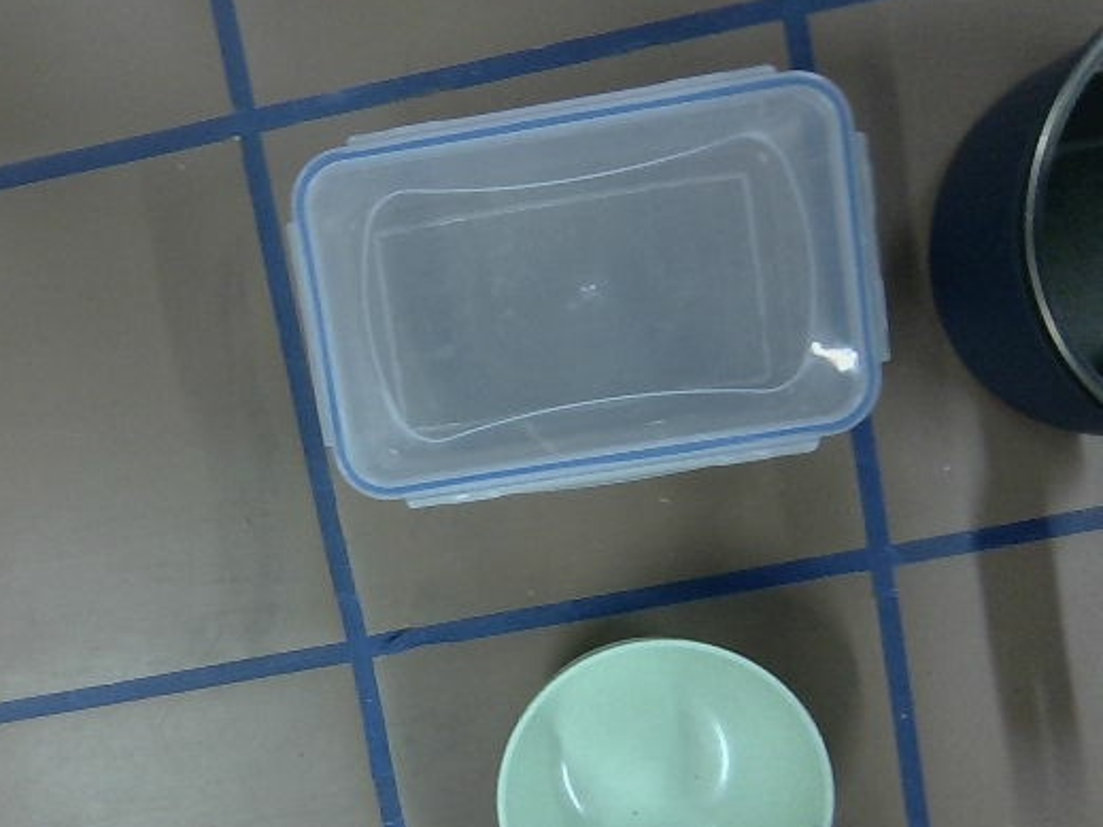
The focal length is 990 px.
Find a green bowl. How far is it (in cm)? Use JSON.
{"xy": [666, 779], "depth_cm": 45.5}
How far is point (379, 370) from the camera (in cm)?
37.1
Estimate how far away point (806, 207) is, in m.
0.359
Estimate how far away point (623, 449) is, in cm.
36.9
